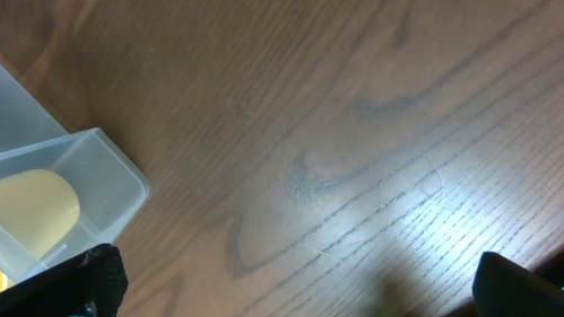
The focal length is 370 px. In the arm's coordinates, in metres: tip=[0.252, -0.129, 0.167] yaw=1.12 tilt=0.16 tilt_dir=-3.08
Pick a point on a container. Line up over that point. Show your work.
Container: at (17, 144)
Spot straight below the gripper: (315, 124)
Error right in the image ≈ -0.242 m
Error up in the image ≈ -0.024 m
Image right, in the arm's axes = (cos(yaw), sin(yaw)) = (cos(1.12), sin(1.12)) = (0.436, 0.900)
Image up, in the arm's axes = (-sin(yaw), cos(yaw)) = (-0.900, 0.436)
Move = error right × image right + error up × image up = -0.242 × (0.436, 0.900) + (-0.024) × (-0.900, 0.436) = (-0.084, -0.228) m
Target = tip + move = (0.252, -0.129) + (-0.084, -0.228) = (0.168, -0.357) m
Length of the move = √((-0.084)² + (-0.228)²) = 0.243 m
Already lined up (within 0.02 m)? 0.243 ≥ 0.02, so no
